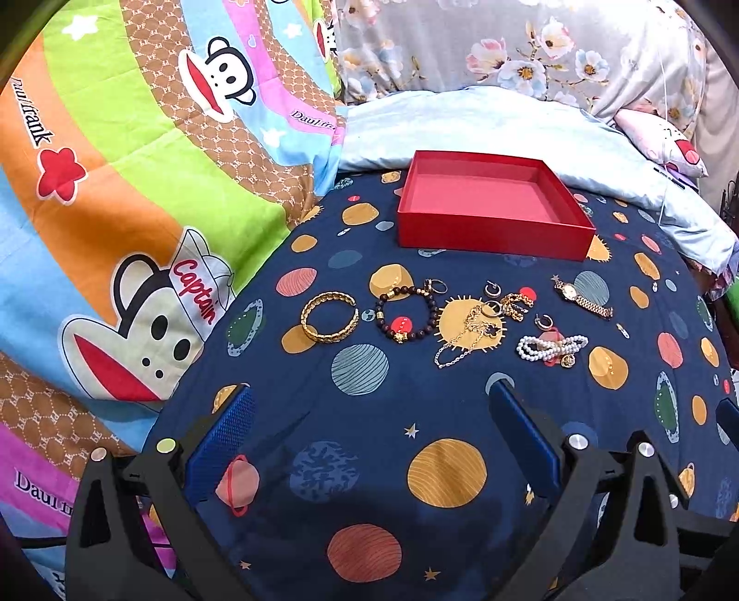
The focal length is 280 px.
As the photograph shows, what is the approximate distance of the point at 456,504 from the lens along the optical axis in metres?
0.147

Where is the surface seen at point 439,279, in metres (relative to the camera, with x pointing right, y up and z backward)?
(0.073, 0.022, -0.293)

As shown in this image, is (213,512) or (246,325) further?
(246,325)

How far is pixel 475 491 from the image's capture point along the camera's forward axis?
15.0cm

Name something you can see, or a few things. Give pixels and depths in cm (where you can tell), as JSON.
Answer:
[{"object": "gold wristwatch", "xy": [583, 298], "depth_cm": 24.4}, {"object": "navy planet-print bedsheet", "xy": [370, 463], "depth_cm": 17.7}, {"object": "dark beaded bracelet", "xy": [407, 312]}, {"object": "cartoon monkey quilt", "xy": [116, 208]}, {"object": "gold cuff bangle", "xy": [329, 315]}, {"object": "shallow red box", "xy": [494, 208], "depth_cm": 37.8}]

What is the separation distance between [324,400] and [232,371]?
0.100 metres

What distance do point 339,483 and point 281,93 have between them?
29.59 inches

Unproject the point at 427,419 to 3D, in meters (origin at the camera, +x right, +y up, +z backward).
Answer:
(0.042, -0.088, -0.195)

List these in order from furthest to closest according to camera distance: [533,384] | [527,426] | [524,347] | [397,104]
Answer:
[397,104]
[524,347]
[533,384]
[527,426]

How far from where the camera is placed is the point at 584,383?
7.31 inches

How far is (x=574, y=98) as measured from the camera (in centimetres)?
74.9

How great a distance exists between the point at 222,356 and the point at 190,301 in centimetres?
7.6

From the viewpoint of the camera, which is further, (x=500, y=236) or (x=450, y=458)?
(x=500, y=236)

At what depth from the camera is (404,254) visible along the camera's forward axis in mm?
328

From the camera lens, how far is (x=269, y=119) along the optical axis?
0.493m

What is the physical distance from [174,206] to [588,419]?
0.447 m

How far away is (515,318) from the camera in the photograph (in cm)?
24.5

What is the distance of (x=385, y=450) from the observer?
0.598 ft
